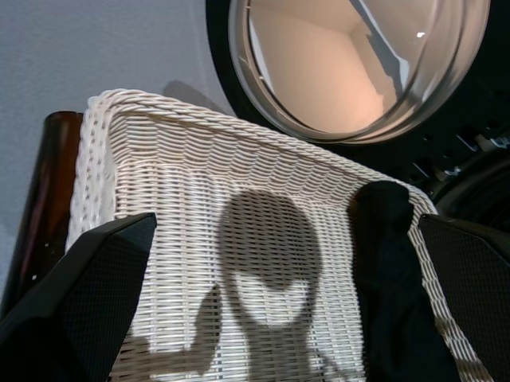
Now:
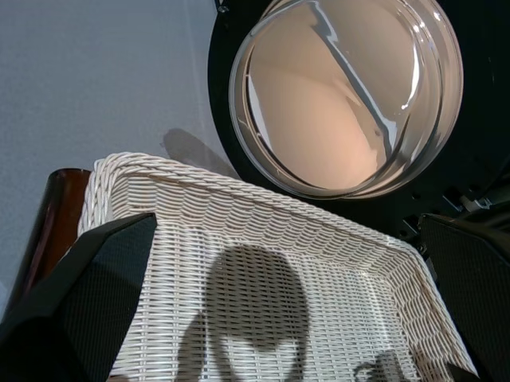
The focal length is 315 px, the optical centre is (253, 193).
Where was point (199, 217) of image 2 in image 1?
[203, 161]
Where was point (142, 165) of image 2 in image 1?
[139, 103]
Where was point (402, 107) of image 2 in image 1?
[418, 35]
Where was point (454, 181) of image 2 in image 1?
[470, 119]
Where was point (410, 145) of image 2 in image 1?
[423, 83]
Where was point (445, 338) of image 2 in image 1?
hidden
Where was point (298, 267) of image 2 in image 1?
[305, 212]
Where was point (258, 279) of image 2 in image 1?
[266, 227]
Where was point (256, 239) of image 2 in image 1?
[263, 184]
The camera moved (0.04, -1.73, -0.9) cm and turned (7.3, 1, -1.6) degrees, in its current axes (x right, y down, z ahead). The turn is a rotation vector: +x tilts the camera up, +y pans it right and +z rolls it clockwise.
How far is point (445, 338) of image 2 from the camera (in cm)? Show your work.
Match in image 1: hidden, so can't triangulate
Estimated depth ≈ 39.9 cm
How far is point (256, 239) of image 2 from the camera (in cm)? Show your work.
Match in image 1: (263, 184)
Lens distortion: small
Without the rotation = (263, 184) rotated by (-7.3, -1, 1.6) degrees = (257, 224)
Disparity in y = 224 − 239 = -15 px
Pixels from centre = 224 − 193 = 31 px
Depth = (focal length × move down − pixels from centre × move ahead) ÷ disparity = (315 × (-1.73) − 31 × (-0.9)) ÷ (-15) = (-544.95 − (-27.9)) ÷ (-15) = -517.05 ÷ (-15) = 34.5 cm
